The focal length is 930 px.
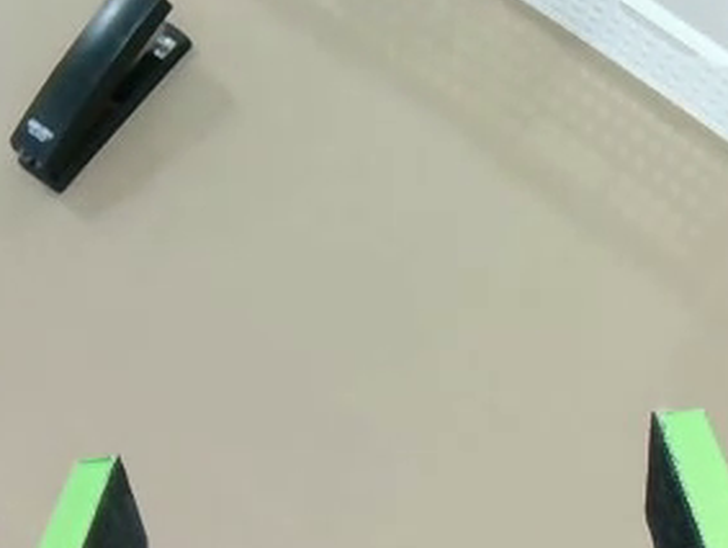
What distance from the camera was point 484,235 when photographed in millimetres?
502

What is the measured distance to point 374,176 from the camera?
51.0 cm

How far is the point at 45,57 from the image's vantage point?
52.3cm

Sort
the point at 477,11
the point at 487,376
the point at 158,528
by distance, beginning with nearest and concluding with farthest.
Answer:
the point at 158,528, the point at 487,376, the point at 477,11

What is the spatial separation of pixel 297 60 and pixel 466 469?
9.85 inches

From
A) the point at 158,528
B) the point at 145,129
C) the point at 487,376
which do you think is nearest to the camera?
the point at 158,528

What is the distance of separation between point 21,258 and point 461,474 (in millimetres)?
258

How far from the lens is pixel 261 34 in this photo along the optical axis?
0.536 meters

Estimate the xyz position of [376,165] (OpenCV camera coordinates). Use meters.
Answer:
(0.007, -0.059, 0.513)

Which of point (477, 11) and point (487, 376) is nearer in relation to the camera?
point (487, 376)

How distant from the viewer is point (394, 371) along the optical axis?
0.475 meters

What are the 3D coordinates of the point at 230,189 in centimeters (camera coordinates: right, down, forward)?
(-7.2, -4.6, 50.3)

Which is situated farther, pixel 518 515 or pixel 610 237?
pixel 610 237

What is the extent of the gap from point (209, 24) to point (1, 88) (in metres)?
0.131

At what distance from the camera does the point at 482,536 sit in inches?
17.71

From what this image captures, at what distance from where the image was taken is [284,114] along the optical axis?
20.47 inches

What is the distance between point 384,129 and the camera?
0.520 m

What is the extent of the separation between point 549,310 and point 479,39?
0.170 meters

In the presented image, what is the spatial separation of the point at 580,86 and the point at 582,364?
6.61 inches

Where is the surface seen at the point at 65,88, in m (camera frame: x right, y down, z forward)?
(-0.156, -0.096, 0.464)

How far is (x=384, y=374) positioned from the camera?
474mm

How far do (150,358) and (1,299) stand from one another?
0.089 meters

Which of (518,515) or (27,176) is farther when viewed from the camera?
(27,176)
